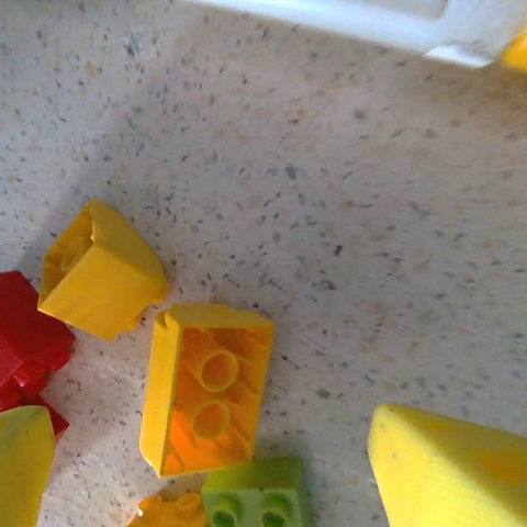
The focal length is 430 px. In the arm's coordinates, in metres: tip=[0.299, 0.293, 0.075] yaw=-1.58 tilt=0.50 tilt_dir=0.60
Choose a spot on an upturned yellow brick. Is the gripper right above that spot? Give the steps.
Upturned yellow brick: pixel (205, 384)
Where the gripper would land: (248, 373)
Offset right in the picture ≈ -0.011 m
Offset up in the picture ≈ -0.001 m
Picture right, in the arm's axes = (cos(yaw), sin(yaw)) = (cos(-1.58), sin(-1.58)) = (-0.009, -1.000)
Picture up, in the arm's axes = (-sin(yaw), cos(yaw)) = (1.000, -0.009)
Move = offset right * picture right + offset up * picture up = -0.011 * (-0.009, -1.000) + (-0.001) * (1.000, -0.009) = (-0.001, 0.011) m
Target = tip + move = (0.299, 0.293) + (-0.001, 0.011) = (0.298, 0.304) m
Length of the move = sqrt((-0.001)^2 + 0.011^2) = 0.011 m
Lined up (within 0.02 m)? 0.011 < 0.02, so yes
